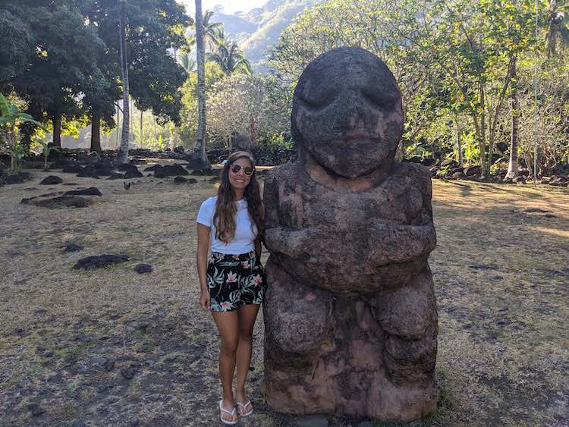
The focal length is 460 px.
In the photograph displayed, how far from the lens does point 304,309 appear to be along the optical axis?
9.59 feet

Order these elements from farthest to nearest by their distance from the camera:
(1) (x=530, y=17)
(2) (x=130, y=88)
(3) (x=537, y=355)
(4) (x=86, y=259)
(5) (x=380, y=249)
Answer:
(2) (x=130, y=88)
(1) (x=530, y=17)
(4) (x=86, y=259)
(3) (x=537, y=355)
(5) (x=380, y=249)

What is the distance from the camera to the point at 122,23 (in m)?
20.7

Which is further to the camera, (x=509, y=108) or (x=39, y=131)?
(x=39, y=131)

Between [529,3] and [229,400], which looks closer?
[229,400]

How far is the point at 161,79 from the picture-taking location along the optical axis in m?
23.8

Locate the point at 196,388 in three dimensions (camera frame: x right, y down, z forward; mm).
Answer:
(-663, 1314, 3477)

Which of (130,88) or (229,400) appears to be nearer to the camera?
(229,400)

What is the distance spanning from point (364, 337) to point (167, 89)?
23.8 metres

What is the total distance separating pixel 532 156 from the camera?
19.1 metres

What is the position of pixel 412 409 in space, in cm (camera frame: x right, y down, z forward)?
(82, 126, 297)

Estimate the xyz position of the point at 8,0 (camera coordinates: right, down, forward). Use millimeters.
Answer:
(-9862, -7624, 16578)

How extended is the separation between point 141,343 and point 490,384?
2.94 meters

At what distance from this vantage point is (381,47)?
15.8 m

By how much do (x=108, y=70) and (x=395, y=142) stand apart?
23.6 metres

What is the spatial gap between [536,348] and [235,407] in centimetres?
264

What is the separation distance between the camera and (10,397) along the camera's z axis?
3.39 meters

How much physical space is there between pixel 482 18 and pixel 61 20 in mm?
14744

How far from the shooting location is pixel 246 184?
3010 mm

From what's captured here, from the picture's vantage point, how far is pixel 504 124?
1844cm

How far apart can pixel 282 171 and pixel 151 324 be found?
2442 mm

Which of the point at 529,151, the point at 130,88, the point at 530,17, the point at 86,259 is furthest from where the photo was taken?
the point at 130,88

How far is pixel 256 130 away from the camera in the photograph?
1238 inches
